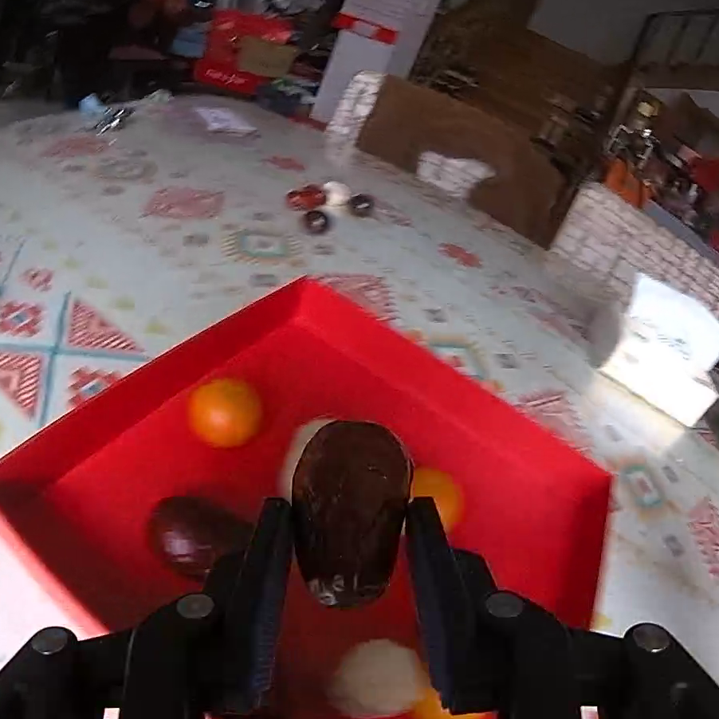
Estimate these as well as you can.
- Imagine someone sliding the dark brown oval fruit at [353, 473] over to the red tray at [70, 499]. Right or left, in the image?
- left
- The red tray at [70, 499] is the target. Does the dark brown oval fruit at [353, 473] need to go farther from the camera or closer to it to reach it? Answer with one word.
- farther
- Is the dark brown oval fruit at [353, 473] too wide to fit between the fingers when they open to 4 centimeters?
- no
